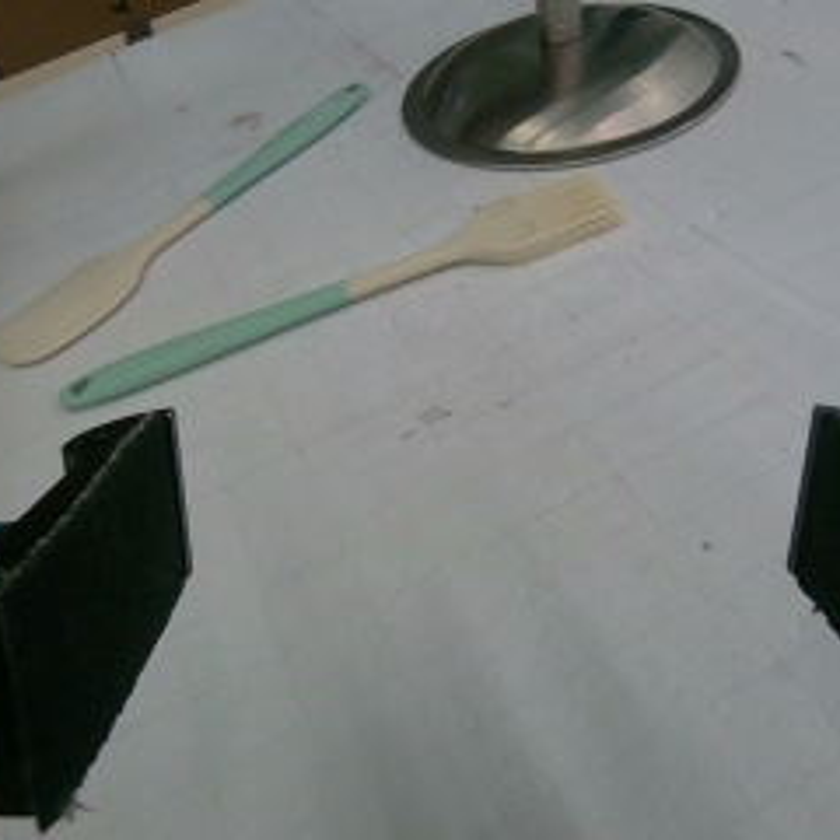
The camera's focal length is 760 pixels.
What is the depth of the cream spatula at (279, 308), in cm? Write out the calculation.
Physical size ≈ 19.1 cm
Edges: (92, 371), (610, 199)
Apparent size = √((610 − 92)² + (371 − 199)²) = 546 px
Distance = focal length × physical size / apparent size = 760 × 19.1 / 546 = 26.6 cm
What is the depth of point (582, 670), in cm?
16.6
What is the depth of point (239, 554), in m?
0.21
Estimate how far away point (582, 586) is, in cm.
17.9
